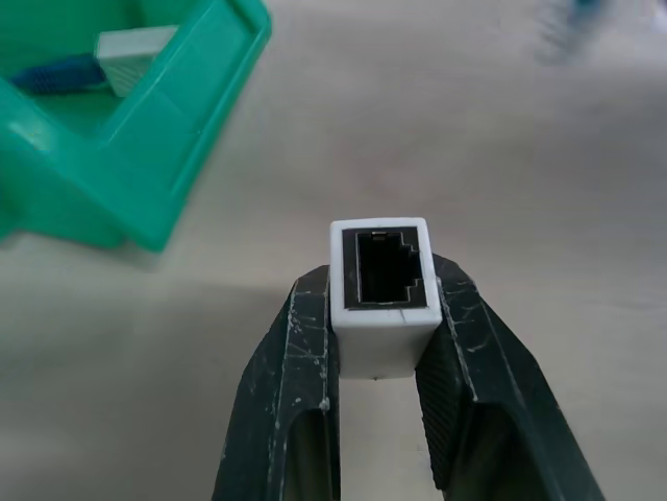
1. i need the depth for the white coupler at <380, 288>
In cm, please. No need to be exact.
about 8 cm
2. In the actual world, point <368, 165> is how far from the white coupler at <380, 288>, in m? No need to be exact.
about 0.08 m
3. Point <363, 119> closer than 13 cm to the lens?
no
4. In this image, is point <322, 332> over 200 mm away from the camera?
no
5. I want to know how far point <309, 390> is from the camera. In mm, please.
about 59 mm
